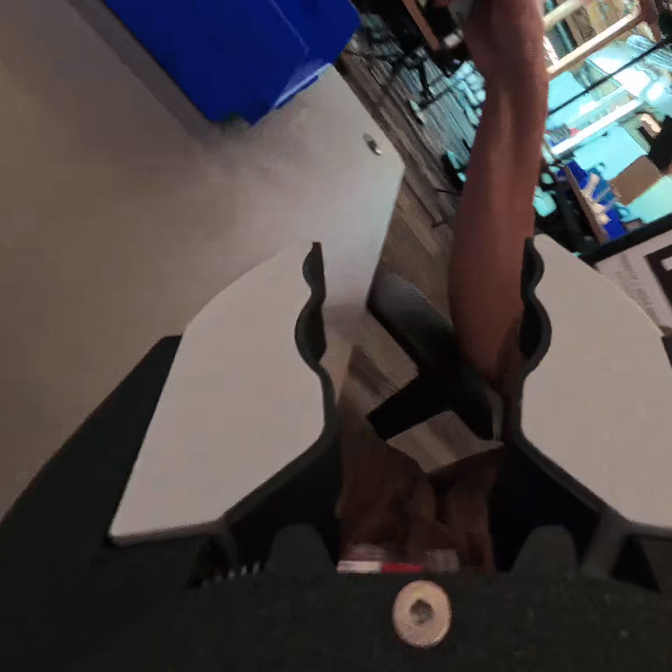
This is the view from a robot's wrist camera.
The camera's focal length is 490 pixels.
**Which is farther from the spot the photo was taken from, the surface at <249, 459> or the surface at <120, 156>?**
The surface at <120, 156>

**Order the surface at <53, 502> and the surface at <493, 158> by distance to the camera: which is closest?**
The surface at <53, 502>

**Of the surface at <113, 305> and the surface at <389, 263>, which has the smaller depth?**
The surface at <113, 305>

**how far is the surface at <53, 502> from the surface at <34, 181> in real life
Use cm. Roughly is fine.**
Approx. 23 cm

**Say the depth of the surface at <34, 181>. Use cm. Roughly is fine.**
Approx. 26 cm

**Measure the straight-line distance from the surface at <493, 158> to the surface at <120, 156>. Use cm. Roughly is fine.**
Approx. 28 cm

